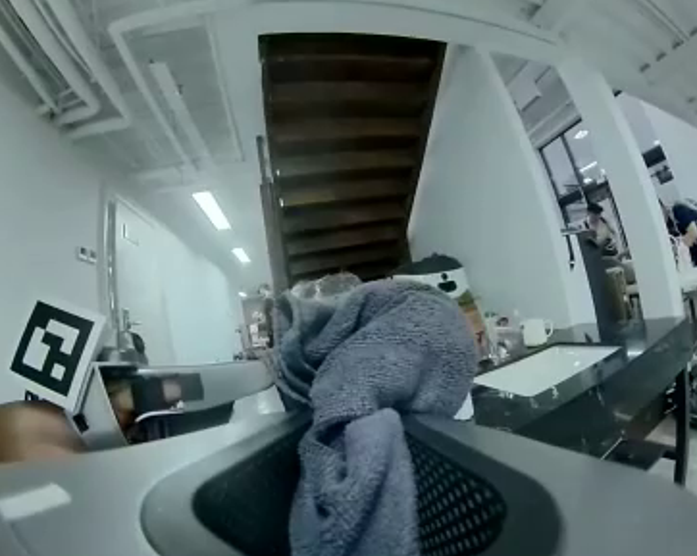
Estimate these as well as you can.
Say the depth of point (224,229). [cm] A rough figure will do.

approximately 376 centimetres

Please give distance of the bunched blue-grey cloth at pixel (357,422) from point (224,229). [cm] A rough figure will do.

approximately 409 centimetres

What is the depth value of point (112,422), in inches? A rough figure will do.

approximately 6 inches

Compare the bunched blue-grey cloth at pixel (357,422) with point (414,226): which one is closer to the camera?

the bunched blue-grey cloth at pixel (357,422)

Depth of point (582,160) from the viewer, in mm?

approximately 5233 millimetres

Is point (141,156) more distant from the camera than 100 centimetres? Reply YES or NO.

YES

